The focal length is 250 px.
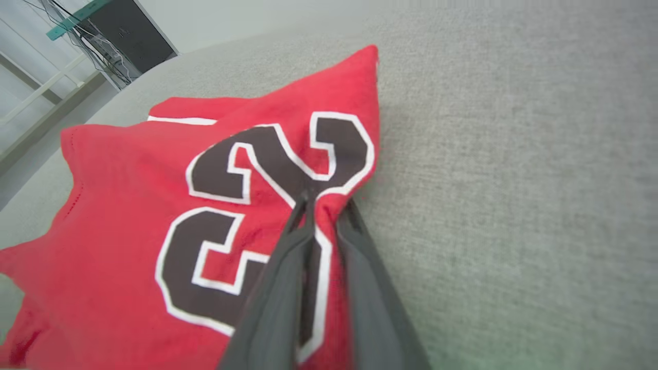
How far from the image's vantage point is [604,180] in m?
0.079

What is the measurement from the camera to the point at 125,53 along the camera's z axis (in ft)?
5.399

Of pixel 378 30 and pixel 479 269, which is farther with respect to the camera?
pixel 378 30

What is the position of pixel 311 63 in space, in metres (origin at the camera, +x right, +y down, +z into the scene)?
(-0.012, -0.097, 0.205)

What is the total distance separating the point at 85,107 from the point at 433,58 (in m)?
2.965

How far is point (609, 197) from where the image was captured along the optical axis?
76 mm

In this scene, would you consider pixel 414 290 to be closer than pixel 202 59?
Yes

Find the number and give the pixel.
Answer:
(288, 170)

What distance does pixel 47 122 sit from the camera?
217.1 centimetres

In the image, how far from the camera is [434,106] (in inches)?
4.98

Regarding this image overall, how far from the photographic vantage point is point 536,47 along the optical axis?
13.0cm

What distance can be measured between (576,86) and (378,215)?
10.5cm

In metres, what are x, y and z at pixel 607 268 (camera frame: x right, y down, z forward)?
(0.079, 0.024, 0.066)

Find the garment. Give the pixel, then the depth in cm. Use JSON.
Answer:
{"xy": [129, 205], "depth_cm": 13.9}

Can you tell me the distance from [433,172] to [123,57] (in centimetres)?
224.3

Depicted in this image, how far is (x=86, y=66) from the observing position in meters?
2.302

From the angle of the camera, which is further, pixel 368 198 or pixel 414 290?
pixel 368 198

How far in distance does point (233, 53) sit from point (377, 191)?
0.291 meters

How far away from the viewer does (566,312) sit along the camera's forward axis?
2.54 inches
